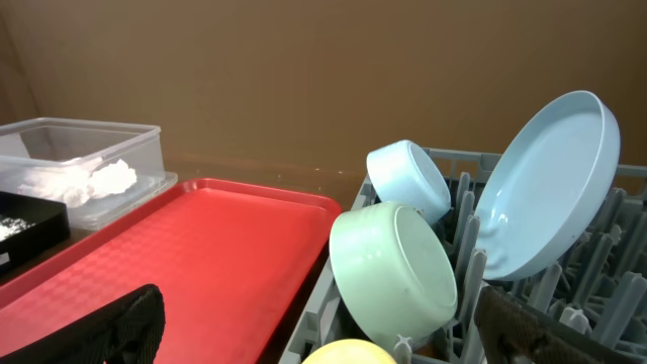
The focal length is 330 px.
real distance the point at (591, 302) to the point at (299, 305) = 11.0 in
real distance the point at (325, 157) to the point at (389, 302) = 17.7 in
real distance the point at (229, 37) to the point at (568, 118) = 21.4 in
closer to camera (the point at (229, 37) vs the point at (568, 118)) = the point at (568, 118)
